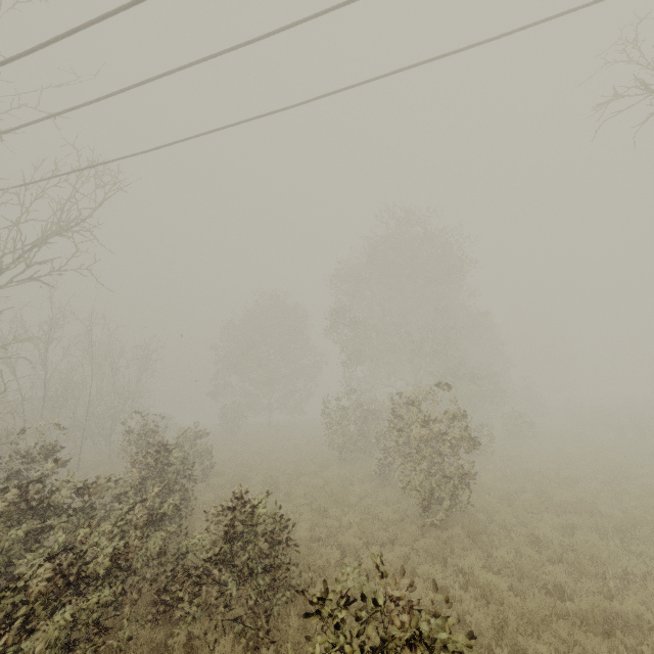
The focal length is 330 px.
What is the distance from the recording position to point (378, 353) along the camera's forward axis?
25078mm

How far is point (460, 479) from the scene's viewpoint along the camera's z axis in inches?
368

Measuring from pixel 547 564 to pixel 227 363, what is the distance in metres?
32.2

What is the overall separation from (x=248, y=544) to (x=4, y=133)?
1108cm

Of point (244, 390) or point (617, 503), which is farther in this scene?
point (244, 390)

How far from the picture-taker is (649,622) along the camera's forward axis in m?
5.82

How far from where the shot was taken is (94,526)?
5.26m

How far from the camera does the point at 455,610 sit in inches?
242

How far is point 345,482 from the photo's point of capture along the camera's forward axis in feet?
48.0

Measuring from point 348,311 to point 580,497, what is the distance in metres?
17.2

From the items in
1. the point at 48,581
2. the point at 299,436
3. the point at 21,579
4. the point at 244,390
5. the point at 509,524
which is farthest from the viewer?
the point at 244,390

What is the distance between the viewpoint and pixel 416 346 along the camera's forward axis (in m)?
23.4

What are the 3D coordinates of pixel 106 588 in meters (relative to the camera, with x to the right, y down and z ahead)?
(-3.29, 3.90, 4.88)

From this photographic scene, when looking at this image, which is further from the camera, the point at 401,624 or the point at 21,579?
the point at 21,579

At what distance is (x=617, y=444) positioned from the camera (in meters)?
19.2

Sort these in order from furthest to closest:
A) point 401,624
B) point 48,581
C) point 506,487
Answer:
1. point 506,487
2. point 48,581
3. point 401,624

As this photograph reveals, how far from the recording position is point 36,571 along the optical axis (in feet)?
15.3

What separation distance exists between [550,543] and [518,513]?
1520 millimetres

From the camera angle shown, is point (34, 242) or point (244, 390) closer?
point (34, 242)

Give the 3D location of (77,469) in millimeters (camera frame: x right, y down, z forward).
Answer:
(-14792, 8439, 19359)

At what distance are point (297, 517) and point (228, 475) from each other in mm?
7104

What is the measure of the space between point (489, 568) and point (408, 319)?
21674 mm
